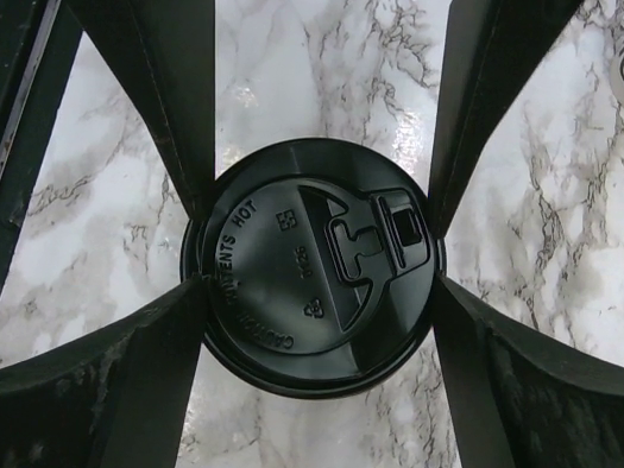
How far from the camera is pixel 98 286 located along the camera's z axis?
273 millimetres

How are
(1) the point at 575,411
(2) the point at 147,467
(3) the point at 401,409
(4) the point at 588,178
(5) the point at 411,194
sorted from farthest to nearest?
(4) the point at 588,178
(3) the point at 401,409
(5) the point at 411,194
(2) the point at 147,467
(1) the point at 575,411

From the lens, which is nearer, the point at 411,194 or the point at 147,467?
the point at 147,467

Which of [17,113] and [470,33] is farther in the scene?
[17,113]

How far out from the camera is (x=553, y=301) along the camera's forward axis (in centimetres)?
25.6

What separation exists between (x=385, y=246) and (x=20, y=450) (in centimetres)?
10.6

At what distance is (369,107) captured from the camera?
0.940ft

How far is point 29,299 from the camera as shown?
27.3cm

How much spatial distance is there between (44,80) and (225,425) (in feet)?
0.801

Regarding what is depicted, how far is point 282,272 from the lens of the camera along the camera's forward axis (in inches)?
5.87

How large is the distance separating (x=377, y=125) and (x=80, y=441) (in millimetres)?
242

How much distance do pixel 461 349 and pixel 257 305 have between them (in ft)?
0.210

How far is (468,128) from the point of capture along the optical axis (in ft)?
0.379

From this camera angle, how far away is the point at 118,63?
0.113 meters

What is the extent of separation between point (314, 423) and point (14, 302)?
18.3cm

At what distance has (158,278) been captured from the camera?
272 millimetres

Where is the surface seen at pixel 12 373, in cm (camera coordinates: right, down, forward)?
(-5.1, 2.4, 8.2)

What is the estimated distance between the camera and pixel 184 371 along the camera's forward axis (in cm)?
13.1

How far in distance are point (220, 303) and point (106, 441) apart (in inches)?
2.56

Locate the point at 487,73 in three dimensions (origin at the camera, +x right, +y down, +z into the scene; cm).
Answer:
(4.0, -3.7, 10.3)

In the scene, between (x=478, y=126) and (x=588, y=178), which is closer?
(x=478, y=126)

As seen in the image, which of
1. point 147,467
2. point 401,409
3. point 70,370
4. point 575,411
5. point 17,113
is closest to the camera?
point 575,411

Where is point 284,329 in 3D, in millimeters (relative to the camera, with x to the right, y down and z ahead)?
(-8, 30, 146)
